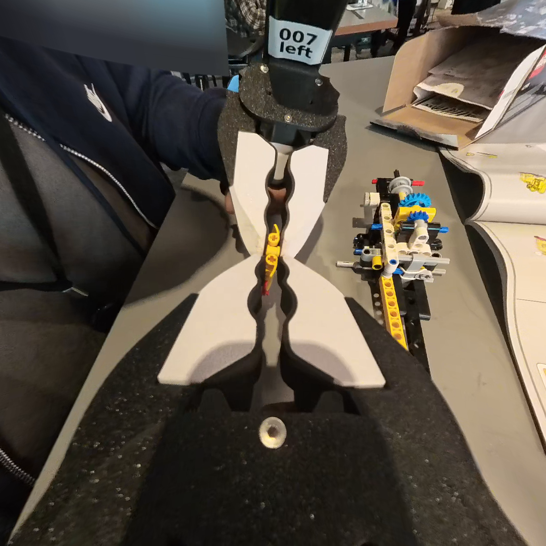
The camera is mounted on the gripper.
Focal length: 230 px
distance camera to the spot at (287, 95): 0.16 m.
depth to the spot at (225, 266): 0.23 m.
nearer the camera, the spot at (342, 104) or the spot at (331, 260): The spot at (331, 260).
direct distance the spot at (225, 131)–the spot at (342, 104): 0.39 m.
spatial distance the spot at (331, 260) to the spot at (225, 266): 0.10 m.
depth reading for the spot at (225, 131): 0.15 m.
